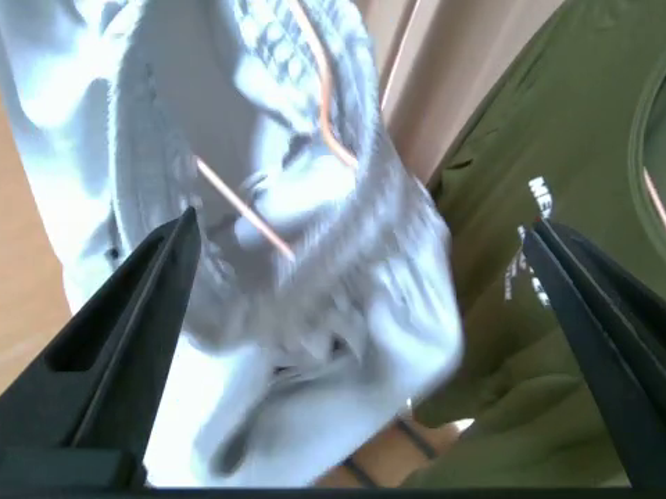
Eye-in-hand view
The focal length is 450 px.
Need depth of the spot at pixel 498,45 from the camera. ~60.5 centimetres
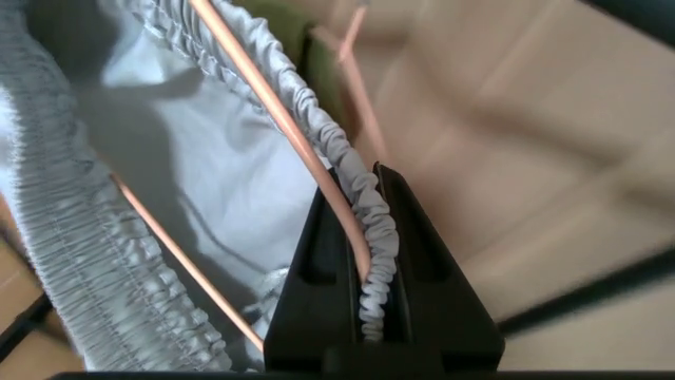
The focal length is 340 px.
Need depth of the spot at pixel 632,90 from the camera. ~28.9 centimetres
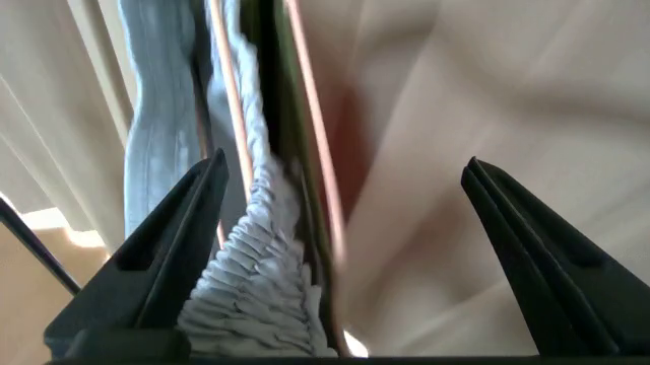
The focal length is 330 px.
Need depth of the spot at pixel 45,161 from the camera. ~69.1 centimetres
